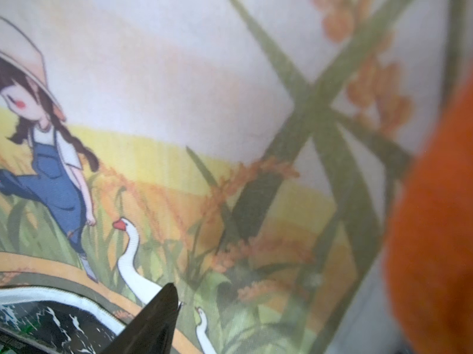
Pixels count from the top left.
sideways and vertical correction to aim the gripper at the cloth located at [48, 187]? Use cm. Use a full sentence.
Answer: To face the cloth located at [48, 187] head-on, the hand should translate 10.4 cm to the left and 3.9 cm up.
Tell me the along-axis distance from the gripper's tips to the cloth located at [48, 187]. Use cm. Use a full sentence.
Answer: The gripper's remaining advance to be level with the cloth located at [48, 187] is 2.6 cm.
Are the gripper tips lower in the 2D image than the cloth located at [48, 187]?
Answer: Yes.
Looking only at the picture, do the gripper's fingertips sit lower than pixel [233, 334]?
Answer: No.
